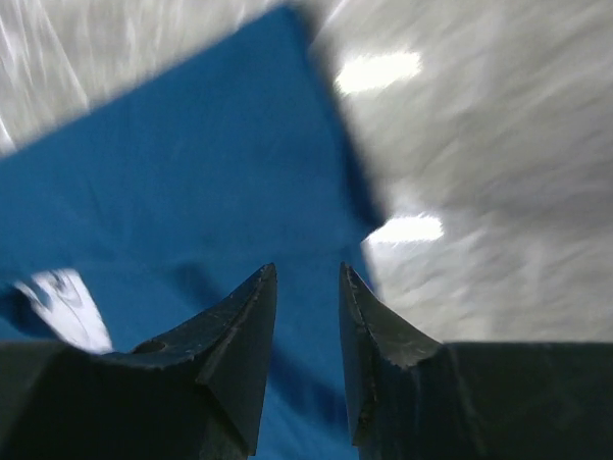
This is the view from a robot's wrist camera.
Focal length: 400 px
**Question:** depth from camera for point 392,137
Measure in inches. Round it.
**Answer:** 7 inches, roughly.

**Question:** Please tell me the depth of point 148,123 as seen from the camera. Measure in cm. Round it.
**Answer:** Approximately 23 centimetres.

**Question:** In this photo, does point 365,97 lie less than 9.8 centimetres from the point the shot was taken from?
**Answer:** No

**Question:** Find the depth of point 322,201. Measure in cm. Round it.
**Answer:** It's 20 centimetres away.

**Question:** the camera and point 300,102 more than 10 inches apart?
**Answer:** No

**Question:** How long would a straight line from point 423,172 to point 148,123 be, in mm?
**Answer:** Best guess: 157 millimetres.

